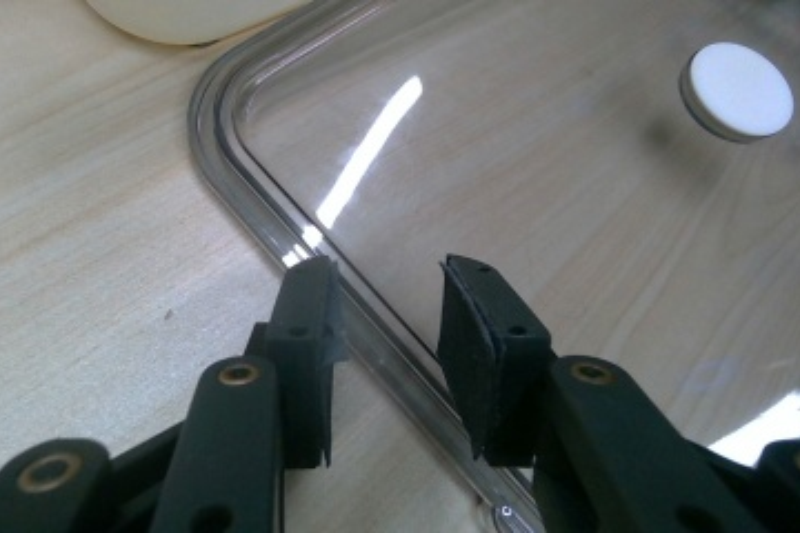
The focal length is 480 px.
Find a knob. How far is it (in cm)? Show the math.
Pixel: (738, 92)
Opposite edges: (695, 53), (774, 131)
Apparent size = sqrt((774 - 695)^2 + (131 - 53)^2) = 111 px
True size: about 3.8 cm
Distance = focal length * true size / apparent size = 480 * 3.8 / 111 = 16.4 cm
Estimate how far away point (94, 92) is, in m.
0.126
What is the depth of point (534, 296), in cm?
13.5
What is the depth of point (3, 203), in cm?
10.8
